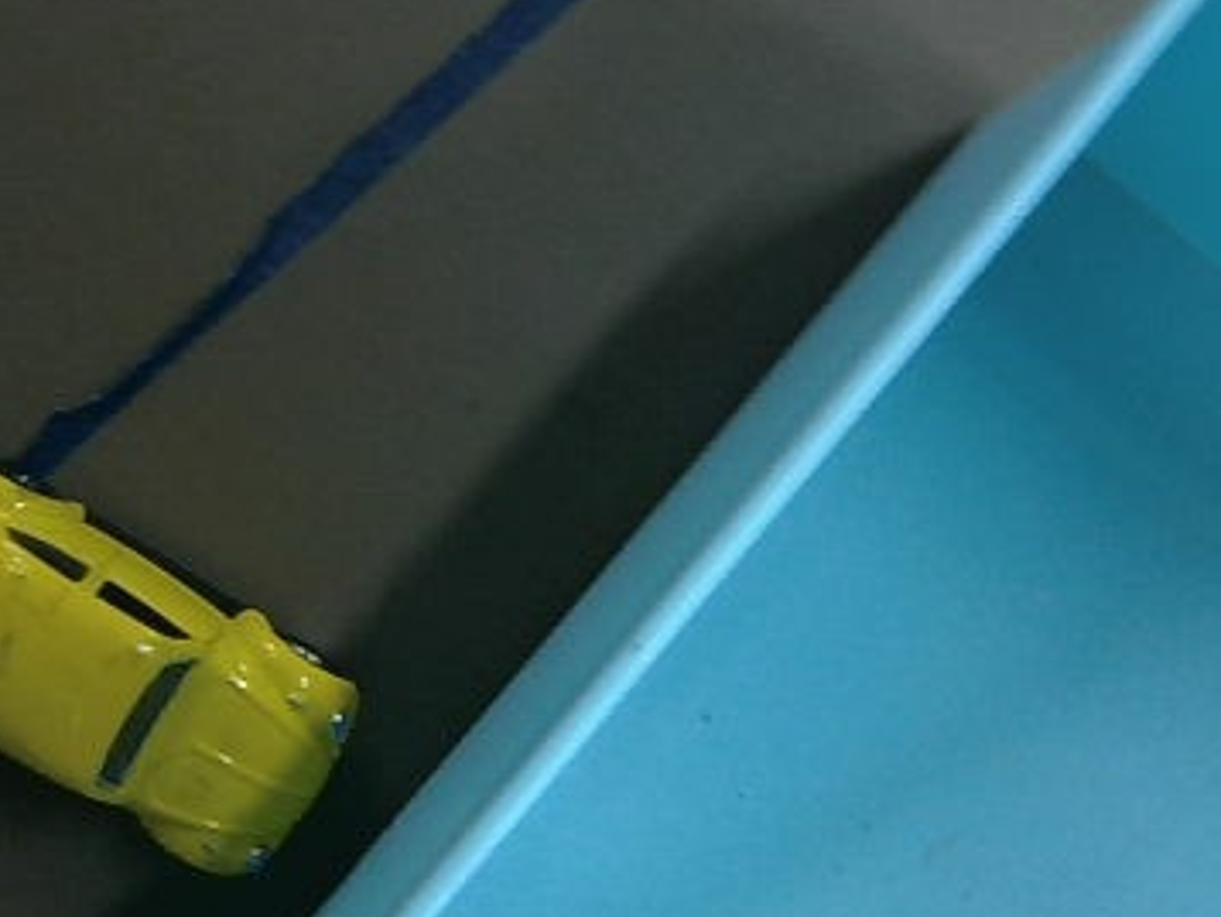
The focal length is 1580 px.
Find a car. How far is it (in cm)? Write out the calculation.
Pixel: (155, 696)
Opposite edges: (31, 764), (153, 562)
Span in pixels = √((153 - 31)² + (764 - 562)²) = 236 px
Physical span ≈ 4.5 cm
Depth = focal length · physical span / span in pixels = 1580 · 4.5 / 236 = 30.1 cm
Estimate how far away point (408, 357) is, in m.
0.340
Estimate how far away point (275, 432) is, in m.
0.341
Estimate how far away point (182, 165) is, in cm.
34.5
